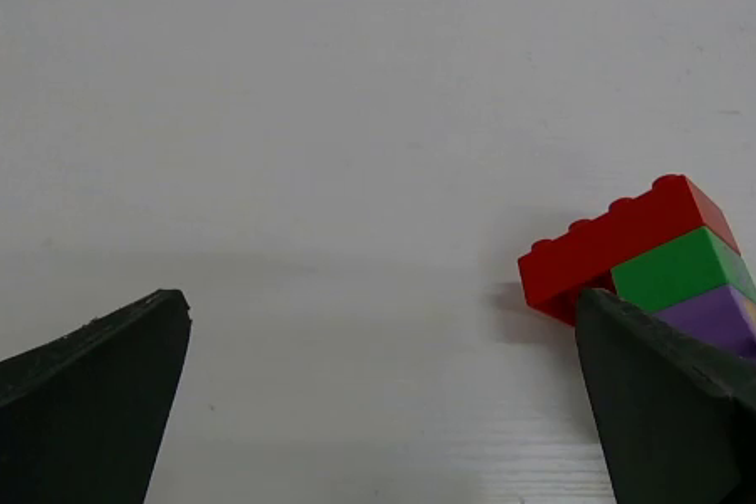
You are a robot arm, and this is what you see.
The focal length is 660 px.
Toward which side of the image, left or right, must the green brick near (696,263) move to be horizontally centred?
=> Left.
What sideways direction in this view does the purple brick near (723,318) need to be moved for it to be in line with the gripper?
=> Left.
Say the robot moves its gripper 70 mm forward in the direction it's pointing. Would the fingertips end up past where they'd be level with the green brick near (696,263)?
=> Yes.
